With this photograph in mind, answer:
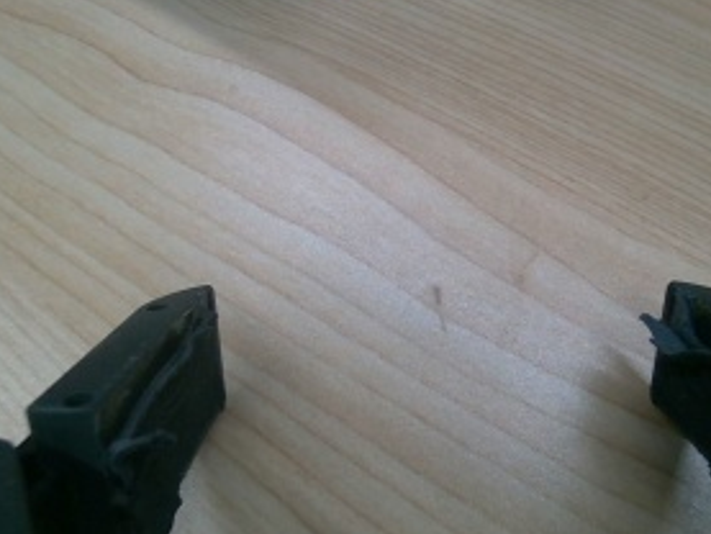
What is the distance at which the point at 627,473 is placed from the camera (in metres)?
0.093

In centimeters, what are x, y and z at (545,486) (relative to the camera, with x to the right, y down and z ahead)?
(3.2, 3.7, 9.2)

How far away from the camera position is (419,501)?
93 mm

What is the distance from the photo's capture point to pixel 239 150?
131 millimetres

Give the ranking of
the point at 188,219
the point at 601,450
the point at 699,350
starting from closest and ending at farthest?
the point at 699,350 < the point at 601,450 < the point at 188,219

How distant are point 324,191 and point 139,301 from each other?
1.75 inches

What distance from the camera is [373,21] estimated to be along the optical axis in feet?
0.493

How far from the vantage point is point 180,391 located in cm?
7.4

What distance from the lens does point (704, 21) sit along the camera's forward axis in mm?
147

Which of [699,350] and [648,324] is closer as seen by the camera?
[699,350]

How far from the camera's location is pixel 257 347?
108 mm

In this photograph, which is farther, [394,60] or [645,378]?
[394,60]

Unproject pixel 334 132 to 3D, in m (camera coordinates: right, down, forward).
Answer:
(-0.005, -0.032, 0.132)

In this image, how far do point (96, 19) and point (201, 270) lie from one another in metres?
0.085

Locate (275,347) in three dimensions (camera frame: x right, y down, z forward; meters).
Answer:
(-0.015, 0.015, 0.107)

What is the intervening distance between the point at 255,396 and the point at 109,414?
0.143ft

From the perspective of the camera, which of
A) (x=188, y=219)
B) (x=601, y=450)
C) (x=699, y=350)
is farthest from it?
(x=188, y=219)

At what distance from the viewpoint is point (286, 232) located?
120 millimetres

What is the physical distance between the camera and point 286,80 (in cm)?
14.1

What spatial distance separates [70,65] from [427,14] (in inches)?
3.67

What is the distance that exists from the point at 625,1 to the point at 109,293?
152mm

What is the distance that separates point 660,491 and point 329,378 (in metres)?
0.061

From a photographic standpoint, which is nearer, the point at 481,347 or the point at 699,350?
the point at 699,350
